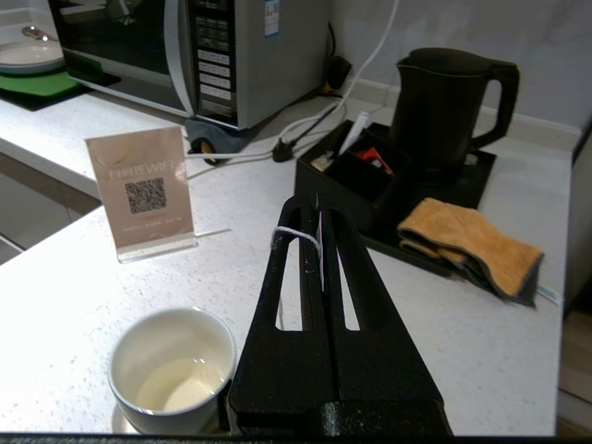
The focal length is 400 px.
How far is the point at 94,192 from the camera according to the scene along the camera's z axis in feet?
2.131

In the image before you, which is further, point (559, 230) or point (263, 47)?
point (263, 47)

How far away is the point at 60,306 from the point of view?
427mm

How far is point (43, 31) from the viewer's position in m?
1.259

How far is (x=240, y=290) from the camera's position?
1.529 feet

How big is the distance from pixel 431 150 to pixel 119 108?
62.9cm

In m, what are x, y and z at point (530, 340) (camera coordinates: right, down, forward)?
(0.251, 0.127, 0.439)

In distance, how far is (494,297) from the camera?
1.591 feet

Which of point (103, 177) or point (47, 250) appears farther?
point (47, 250)

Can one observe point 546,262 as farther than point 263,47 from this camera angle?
No

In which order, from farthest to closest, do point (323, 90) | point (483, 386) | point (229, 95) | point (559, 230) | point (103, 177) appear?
point (323, 90) → point (229, 95) → point (559, 230) → point (103, 177) → point (483, 386)

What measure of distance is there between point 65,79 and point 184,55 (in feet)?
1.409

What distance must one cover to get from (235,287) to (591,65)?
2.406 ft

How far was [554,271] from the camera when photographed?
1.724 feet

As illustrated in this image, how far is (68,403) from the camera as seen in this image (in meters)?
0.346

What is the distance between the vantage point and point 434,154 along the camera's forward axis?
636 millimetres

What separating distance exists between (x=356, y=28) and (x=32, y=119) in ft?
2.292

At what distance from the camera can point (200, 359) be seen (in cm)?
32.6

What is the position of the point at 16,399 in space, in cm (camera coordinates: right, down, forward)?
(-25.0, 15.9, 34.5)

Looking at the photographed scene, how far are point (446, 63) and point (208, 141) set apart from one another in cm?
37.9

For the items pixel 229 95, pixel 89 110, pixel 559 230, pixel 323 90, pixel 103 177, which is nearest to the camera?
pixel 103 177

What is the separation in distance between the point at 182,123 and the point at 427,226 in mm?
521

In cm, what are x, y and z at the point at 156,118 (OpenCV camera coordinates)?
(-28.5, -21.2, 81.5)
